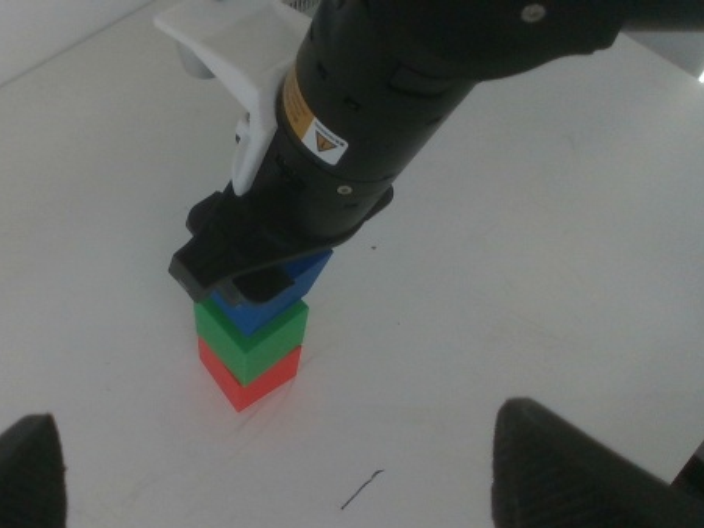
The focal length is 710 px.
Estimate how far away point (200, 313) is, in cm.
42.8
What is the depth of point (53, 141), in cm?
64.2
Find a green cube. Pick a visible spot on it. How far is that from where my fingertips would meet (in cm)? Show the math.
Where the fingertips would meet: pixel (283, 465), depth ≈ 11.9 cm
Green cube: pixel (248, 353), depth ≈ 40.6 cm
Ahead = object depth − fingertip depth = 40.6 − 11.9 = 28.7 cm
Right of the fingertips ≈ -1.0 cm
Down from the fingertips ≈ 1.0 cm
Straight-line distance = √(ahead² + right² + down²) = √(28.7² + (-1.0)² + 1.0²) = 28.7 cm
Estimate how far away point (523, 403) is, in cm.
11.5
